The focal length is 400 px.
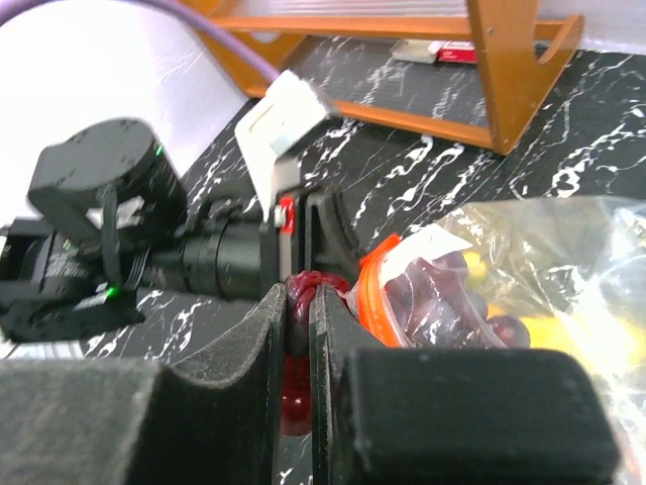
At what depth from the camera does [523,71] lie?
1.252 feet

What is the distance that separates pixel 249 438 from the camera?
69mm

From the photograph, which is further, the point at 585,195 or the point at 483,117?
the point at 483,117

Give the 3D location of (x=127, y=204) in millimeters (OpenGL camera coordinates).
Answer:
(-103, 22, -207)

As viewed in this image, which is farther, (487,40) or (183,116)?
(183,116)

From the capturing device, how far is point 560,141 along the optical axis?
41.4 cm

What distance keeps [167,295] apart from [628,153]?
584mm

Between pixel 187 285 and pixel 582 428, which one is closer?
pixel 582 428

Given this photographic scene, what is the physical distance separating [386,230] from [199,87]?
1.462 ft

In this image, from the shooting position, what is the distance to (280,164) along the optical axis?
217mm

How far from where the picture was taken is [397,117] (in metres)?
0.51

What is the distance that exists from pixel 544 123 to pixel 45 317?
490 mm

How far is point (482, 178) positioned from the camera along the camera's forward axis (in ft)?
1.43

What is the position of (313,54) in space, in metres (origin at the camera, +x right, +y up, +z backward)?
(-0.019, 0.347, -0.714)

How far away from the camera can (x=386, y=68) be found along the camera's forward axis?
23.66 inches

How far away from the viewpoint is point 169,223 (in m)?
0.23

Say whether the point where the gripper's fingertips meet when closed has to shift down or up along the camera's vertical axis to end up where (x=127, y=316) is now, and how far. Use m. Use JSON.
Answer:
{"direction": "down", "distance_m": 0.030}

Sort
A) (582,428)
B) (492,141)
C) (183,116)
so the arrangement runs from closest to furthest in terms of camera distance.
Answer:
(582,428)
(492,141)
(183,116)

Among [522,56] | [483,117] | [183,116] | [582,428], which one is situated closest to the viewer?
[582,428]

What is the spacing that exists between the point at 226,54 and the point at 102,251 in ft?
1.80

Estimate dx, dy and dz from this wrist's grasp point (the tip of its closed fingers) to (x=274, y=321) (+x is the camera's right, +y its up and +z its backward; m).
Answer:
(-0.005, -0.003, 0.045)

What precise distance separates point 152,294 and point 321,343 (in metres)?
0.57

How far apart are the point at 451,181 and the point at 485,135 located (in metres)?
0.06

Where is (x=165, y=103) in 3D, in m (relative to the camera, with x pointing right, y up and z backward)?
(-0.266, 0.239, -0.662)

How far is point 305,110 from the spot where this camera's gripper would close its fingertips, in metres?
0.10

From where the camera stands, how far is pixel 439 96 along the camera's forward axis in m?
0.52

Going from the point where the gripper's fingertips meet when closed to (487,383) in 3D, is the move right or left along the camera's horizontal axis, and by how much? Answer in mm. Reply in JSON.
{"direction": "right", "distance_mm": 22}
